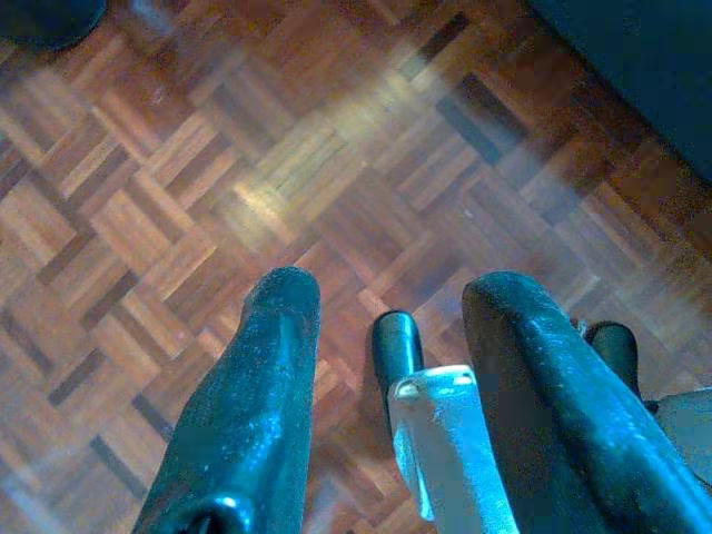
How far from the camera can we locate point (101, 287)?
70.5 centimetres

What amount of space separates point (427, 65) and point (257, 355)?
2.237 ft

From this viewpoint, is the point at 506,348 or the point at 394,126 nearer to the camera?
the point at 506,348

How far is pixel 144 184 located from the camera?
698 millimetres

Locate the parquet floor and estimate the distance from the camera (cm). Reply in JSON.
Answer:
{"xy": [166, 199], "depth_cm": 69.4}

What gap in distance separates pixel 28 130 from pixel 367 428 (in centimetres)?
72.0

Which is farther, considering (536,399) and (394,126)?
(394,126)

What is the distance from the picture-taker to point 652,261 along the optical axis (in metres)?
0.641

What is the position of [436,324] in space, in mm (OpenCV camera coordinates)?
(116, 84, 665)

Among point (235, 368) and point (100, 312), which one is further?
point (100, 312)

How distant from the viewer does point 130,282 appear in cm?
69.7

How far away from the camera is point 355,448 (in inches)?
26.47

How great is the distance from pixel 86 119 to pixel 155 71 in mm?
138

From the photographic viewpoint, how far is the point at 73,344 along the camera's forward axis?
2.335 ft

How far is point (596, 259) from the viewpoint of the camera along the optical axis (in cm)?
64.9

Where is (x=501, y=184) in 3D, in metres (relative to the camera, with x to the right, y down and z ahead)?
(0.209, -0.123, 0.657)

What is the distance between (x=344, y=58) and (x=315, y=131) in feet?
0.384

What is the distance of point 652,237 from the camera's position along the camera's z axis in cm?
64.1
